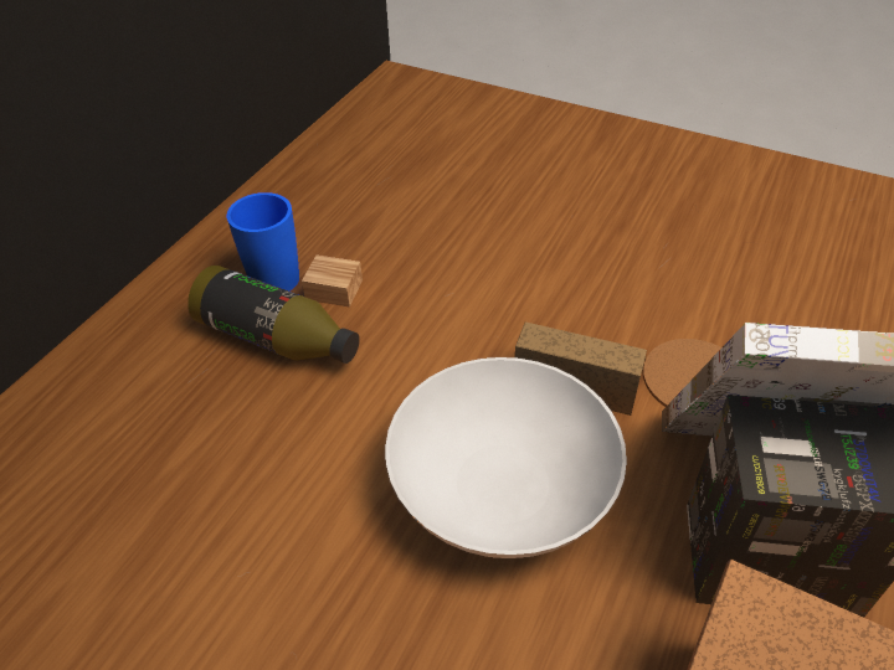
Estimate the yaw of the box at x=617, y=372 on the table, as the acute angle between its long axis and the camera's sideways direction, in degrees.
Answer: 19 deg
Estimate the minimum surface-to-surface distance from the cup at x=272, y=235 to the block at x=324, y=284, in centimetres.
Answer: 1.5 cm
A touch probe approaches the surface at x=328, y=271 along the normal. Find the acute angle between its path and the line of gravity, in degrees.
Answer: 0 deg
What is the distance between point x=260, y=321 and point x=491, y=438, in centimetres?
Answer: 23.5 cm
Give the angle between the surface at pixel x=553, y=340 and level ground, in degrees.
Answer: 0 deg
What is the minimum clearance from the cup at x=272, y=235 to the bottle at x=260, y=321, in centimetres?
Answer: 1.3 cm
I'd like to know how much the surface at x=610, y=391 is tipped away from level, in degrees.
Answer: 90 deg
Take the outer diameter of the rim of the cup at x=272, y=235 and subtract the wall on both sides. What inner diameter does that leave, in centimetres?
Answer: 5.5 cm
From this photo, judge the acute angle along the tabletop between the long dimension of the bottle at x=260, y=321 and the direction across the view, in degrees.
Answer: 27 deg
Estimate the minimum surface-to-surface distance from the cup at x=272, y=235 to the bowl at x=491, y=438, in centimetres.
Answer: 22.0 cm
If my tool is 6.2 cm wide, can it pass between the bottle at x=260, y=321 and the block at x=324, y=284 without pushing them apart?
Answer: no
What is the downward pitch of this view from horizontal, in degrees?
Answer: 46 deg
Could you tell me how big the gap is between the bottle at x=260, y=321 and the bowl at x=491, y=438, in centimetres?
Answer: 9.2 cm
